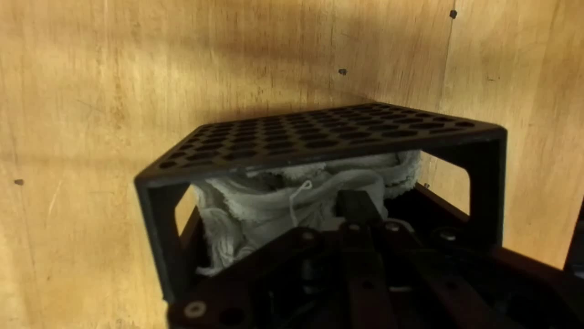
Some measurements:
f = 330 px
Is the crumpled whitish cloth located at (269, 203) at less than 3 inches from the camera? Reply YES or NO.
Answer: NO
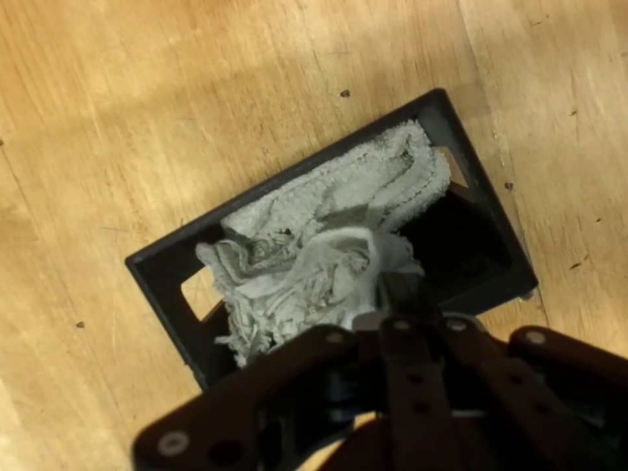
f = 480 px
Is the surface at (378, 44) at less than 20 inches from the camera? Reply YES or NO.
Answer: YES
